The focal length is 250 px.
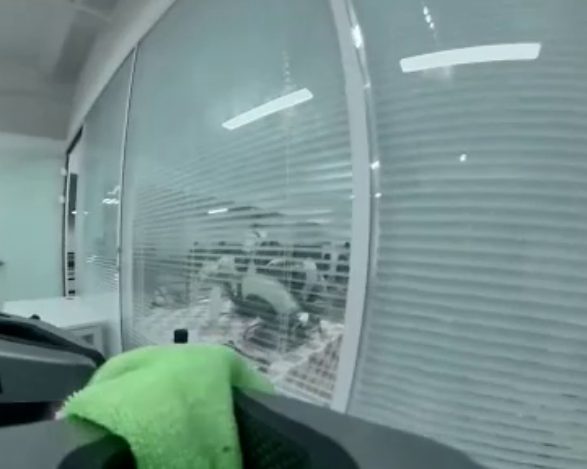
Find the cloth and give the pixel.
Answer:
(172,425)

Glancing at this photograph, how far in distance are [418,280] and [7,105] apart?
3.818 metres

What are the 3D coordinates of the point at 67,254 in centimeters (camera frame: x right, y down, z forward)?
(-254.0, 16.5, 203.8)

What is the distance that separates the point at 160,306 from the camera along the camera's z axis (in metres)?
0.809

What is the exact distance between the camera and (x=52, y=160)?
6.419 feet

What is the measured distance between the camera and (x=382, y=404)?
424 millimetres

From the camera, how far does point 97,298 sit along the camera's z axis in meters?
1.183

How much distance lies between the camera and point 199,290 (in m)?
0.694

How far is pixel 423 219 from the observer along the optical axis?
428 millimetres

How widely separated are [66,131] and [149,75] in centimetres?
236.6

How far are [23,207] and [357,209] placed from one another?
3219 millimetres

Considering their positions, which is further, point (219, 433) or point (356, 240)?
point (356, 240)

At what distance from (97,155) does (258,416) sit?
1861 millimetres

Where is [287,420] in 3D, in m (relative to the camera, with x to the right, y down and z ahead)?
(0.002, 0.059, 0.068)

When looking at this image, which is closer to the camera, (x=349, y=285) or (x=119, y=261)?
(x=349, y=285)

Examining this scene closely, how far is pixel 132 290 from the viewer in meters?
0.930

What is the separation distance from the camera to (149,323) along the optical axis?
2.783 ft

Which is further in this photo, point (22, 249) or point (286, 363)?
point (22, 249)
